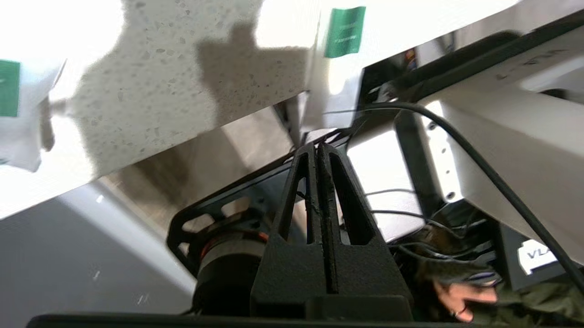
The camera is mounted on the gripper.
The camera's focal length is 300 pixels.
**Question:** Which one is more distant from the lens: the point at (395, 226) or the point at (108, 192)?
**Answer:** The point at (108, 192)

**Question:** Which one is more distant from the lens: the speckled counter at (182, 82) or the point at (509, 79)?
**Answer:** The point at (509, 79)

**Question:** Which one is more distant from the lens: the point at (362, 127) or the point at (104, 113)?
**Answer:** The point at (362, 127)

